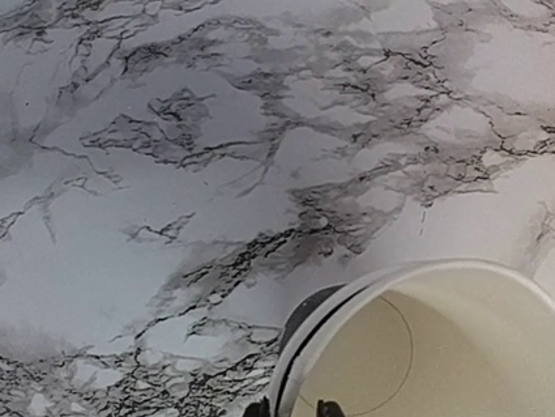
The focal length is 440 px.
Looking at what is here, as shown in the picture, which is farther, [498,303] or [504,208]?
[504,208]

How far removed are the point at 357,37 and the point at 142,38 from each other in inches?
4.77

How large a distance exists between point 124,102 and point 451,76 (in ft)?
0.608

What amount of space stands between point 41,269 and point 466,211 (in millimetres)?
233

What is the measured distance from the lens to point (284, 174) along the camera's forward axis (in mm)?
224

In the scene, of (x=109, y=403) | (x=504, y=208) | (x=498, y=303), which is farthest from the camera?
(x=504, y=208)

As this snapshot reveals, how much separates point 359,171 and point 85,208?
14.5 centimetres

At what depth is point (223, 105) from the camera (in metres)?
0.226

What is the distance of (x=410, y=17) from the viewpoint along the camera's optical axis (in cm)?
23.9

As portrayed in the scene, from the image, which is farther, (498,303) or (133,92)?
(133,92)

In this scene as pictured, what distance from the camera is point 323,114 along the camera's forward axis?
228 millimetres

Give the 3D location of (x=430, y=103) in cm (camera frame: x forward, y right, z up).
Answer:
(23.3, 8.6, 5.8)

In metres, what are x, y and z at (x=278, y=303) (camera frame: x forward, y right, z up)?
(0.217, 0.001, -0.047)

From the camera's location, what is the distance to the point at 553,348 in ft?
0.345

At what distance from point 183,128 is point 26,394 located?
171 millimetres

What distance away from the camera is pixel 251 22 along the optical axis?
232 mm

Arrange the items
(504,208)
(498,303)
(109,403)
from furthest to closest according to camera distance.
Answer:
(504,208), (109,403), (498,303)

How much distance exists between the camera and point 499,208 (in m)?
0.229

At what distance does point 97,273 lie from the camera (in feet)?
0.697

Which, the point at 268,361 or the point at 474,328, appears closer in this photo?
the point at 474,328

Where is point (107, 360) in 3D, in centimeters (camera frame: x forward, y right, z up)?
(20.8, -8.8, -7.9)

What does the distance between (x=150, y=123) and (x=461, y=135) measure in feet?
0.561

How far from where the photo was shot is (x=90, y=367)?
20.7 cm
